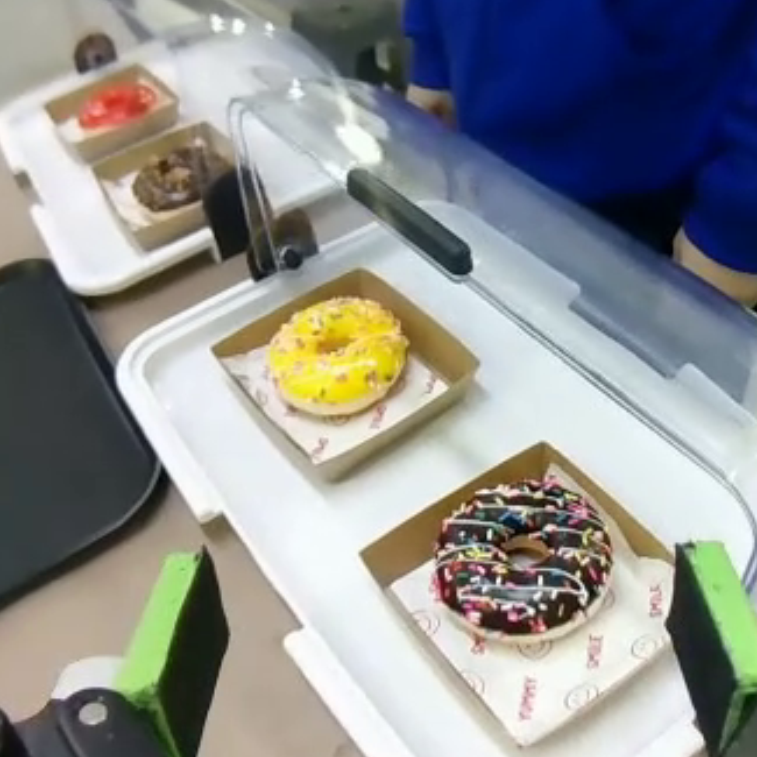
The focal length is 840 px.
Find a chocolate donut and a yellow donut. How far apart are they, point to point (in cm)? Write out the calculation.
Chocolate donut: at (536, 520), depth ≈ 43.8 cm
Yellow donut: at (336, 357), depth ≈ 54.3 cm
Offset in the image plane ≈ 14.9 cm
Depth offset = 54.3 - 43.8 = 10.5 cm
Straight-line distance = √(offset in the image plane² + depth offset²) = √(14.9² + 10.5²) = 18.2 cm
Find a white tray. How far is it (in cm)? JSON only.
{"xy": [96, 259], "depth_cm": 68.2}
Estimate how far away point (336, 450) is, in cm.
52.4
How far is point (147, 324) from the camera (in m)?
0.633
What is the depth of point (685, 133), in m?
0.659
